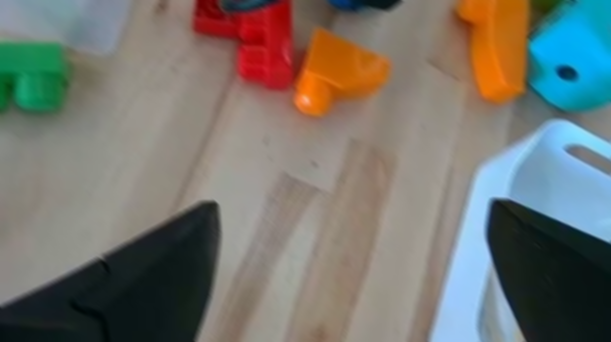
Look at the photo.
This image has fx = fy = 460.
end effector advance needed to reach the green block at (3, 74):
6.9 inches
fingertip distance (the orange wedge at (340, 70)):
9.3 inches
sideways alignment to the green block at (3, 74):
left: 8.0 inches
